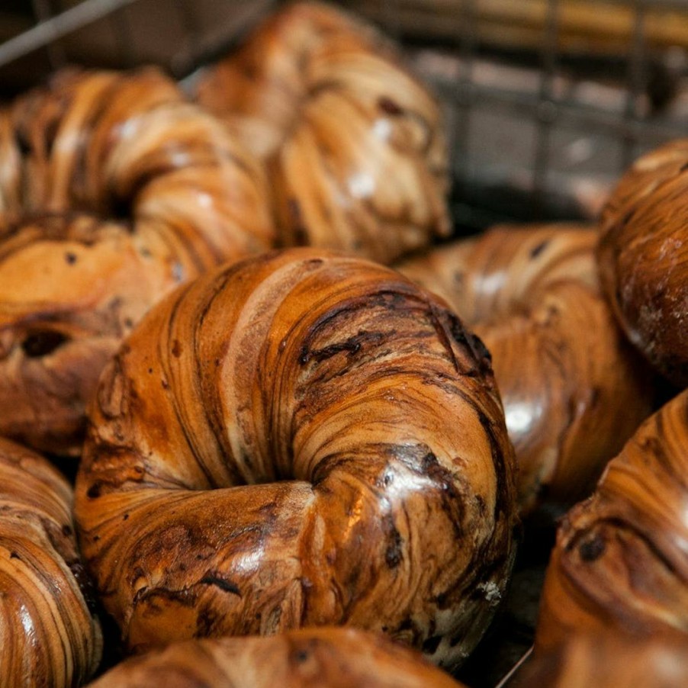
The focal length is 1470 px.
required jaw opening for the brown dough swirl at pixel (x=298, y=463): 10 centimetres
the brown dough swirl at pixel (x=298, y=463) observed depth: 36 centimetres
